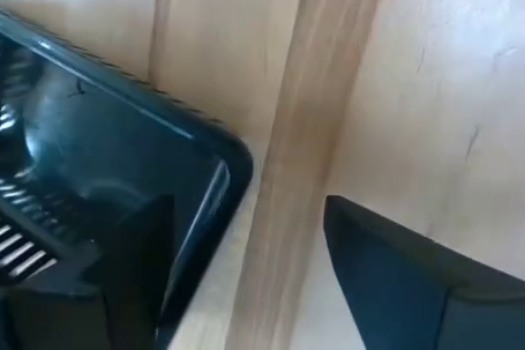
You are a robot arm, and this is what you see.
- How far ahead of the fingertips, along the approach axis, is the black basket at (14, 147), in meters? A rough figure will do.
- 0.07 meters.
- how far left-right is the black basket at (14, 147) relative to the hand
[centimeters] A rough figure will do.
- Roughly 11 centimeters to the left.
